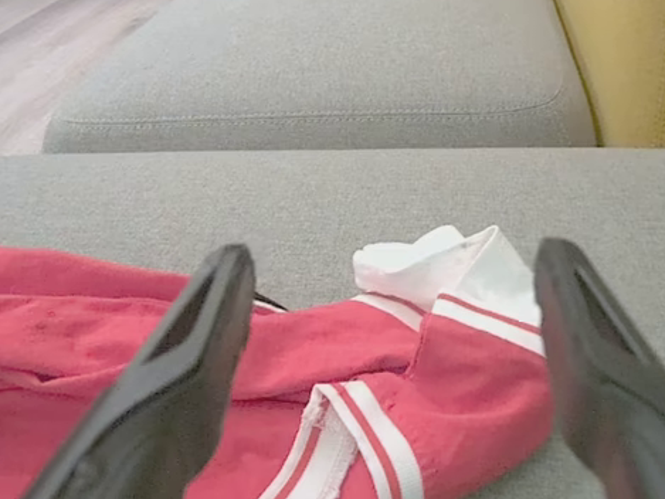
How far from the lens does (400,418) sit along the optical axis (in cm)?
24.8

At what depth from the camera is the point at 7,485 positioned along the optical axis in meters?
0.276

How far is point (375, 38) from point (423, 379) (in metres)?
0.536

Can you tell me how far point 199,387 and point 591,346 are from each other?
0.159 feet

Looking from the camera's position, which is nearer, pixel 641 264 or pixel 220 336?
pixel 220 336

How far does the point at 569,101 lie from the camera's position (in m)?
0.648

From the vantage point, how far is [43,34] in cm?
218.6

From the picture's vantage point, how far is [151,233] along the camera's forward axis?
1.362 ft

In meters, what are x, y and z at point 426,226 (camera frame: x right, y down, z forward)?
(0.052, -0.013, 0.388)

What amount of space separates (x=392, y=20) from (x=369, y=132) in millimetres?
183

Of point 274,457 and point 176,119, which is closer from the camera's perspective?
point 274,457

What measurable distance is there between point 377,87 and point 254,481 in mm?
471

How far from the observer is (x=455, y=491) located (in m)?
0.237

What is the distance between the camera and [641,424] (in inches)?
2.98

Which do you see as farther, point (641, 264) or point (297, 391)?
point (641, 264)

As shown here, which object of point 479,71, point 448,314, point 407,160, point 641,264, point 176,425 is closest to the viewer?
point 176,425

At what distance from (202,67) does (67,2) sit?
207.2 centimetres

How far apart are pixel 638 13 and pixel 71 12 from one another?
2.215 metres

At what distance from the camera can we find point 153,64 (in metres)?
0.744

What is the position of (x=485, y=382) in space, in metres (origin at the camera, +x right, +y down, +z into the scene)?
(0.055, 0.048, 0.251)

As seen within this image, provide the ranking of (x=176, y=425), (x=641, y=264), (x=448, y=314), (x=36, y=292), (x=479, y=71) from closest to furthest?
1. (x=176, y=425)
2. (x=448, y=314)
3. (x=36, y=292)
4. (x=641, y=264)
5. (x=479, y=71)

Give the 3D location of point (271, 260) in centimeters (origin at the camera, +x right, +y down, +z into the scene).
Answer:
(-3.2, 0.5, 37.4)

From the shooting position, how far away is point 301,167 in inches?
18.96
